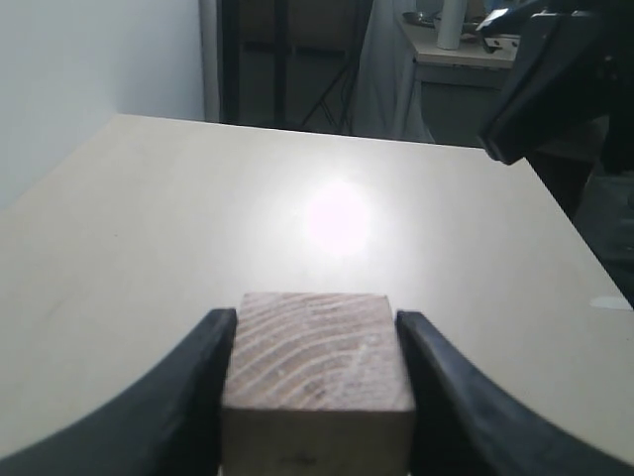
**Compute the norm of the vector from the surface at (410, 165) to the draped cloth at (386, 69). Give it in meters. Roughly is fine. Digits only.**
1.43

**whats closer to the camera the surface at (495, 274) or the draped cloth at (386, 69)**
surface at (495, 274)

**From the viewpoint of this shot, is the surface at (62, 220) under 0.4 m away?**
No.

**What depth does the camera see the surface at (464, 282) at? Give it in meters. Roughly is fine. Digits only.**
0.52

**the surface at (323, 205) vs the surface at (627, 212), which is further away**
surface at (627, 212)

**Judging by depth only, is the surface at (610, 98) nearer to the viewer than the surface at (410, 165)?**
Yes.

